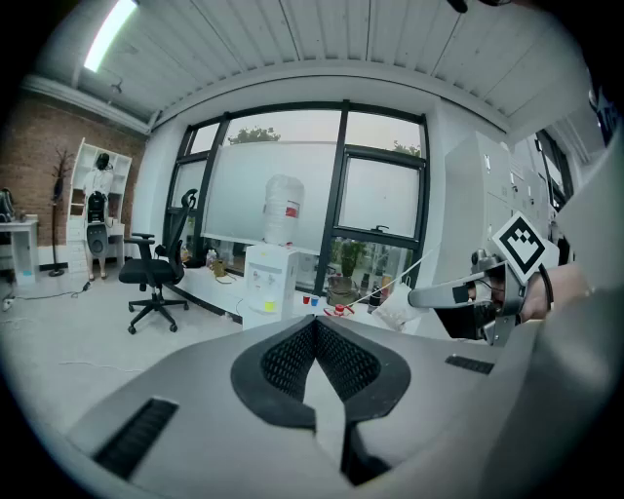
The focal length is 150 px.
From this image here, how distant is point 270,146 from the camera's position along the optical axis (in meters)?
1.531

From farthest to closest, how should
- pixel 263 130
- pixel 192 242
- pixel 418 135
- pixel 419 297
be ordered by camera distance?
pixel 192 242 > pixel 263 130 > pixel 418 135 > pixel 419 297

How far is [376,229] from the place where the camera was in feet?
4.522

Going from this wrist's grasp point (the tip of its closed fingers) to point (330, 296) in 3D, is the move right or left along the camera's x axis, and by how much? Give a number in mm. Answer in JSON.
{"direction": "right", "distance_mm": 139}

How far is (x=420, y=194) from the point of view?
125.3 centimetres

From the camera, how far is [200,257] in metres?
1.715

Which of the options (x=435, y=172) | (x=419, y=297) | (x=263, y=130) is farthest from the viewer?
(x=263, y=130)

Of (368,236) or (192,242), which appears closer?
(368,236)

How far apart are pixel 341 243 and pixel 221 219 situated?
1.514 m

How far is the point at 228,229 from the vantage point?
1686 mm

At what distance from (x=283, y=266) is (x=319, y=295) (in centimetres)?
70.2

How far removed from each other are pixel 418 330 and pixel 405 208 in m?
1.174

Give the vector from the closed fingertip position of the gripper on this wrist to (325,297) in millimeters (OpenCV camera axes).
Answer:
(106, 447, 1312)

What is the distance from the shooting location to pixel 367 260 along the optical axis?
57.03 inches

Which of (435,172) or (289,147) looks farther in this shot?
(289,147)

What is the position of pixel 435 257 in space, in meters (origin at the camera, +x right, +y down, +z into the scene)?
(1.030, 0.085, 1.039)

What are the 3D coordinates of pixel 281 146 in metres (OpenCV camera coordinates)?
(-0.380, -1.187, 1.507)

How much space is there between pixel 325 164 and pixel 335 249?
35.28 inches

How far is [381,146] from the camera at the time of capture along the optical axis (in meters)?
1.312

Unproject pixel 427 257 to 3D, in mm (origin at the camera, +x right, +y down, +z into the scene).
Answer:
(1045, 93, 1156)

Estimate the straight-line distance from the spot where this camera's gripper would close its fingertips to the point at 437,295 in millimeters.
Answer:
155

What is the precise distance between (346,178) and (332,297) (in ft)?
3.837

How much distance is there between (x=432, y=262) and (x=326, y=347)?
141.2 cm

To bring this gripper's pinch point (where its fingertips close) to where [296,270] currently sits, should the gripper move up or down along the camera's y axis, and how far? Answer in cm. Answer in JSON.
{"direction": "down", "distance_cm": 12.5}

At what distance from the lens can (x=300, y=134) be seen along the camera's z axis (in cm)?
147.2

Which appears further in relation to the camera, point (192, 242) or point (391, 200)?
point (192, 242)

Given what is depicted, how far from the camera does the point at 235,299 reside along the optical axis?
1303mm
